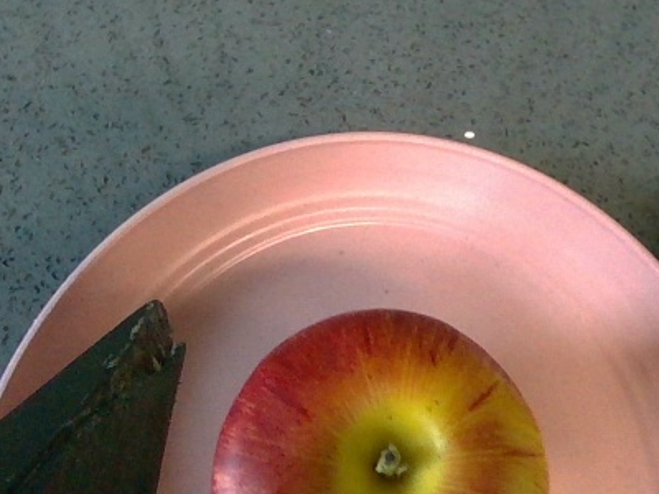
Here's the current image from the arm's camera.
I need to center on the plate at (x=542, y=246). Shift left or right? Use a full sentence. In the photo, the plate at (x=542, y=246) is found to the right of the gripper.
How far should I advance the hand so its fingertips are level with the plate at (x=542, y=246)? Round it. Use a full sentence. Along the gripper's pointing direction, the plate at (x=542, y=246) lies ahead of the fingertips by 9 cm.
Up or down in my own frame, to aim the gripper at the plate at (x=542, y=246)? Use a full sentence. To aim directly at the plate at (x=542, y=246), the end effector must shift, in its own frame, down.
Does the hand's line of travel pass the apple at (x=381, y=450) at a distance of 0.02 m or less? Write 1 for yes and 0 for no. 0
